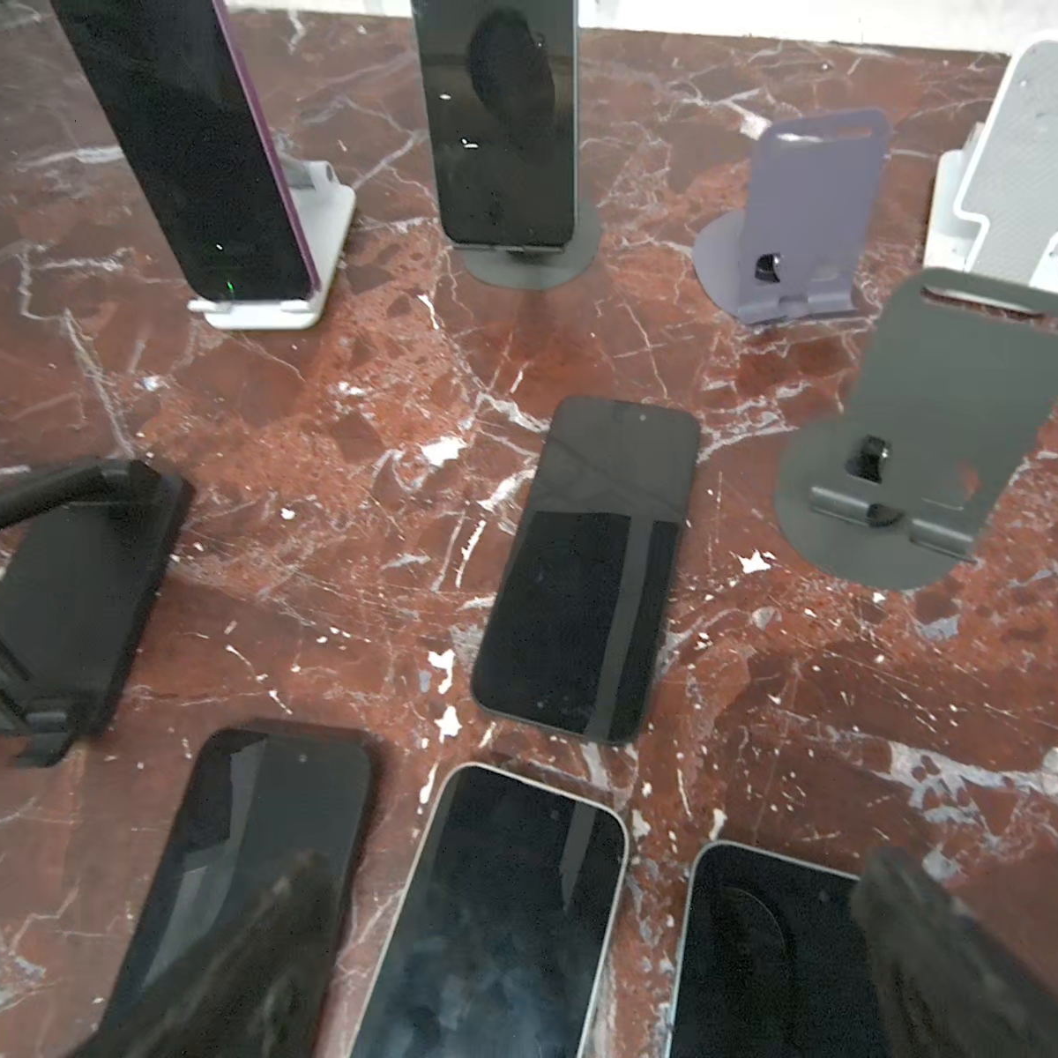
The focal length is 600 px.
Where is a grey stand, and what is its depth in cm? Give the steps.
Pixel: (896, 475)
Opposite edges: (834, 573), (1008, 284)
Size in pixels = √((1008 - 834)² + (573 - 284)²) = 337 px
Real size ≈ 11.9 cm
Depth = focal length · real size / size in pixels = 600 · 11.9 / 337 = 21.2 cm
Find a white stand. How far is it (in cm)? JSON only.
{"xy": [325, 200], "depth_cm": 36.9}
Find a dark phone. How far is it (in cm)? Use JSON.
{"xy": [155, 53], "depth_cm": 25.3}
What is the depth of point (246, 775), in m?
0.23
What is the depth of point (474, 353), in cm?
32.2
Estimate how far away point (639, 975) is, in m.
0.20
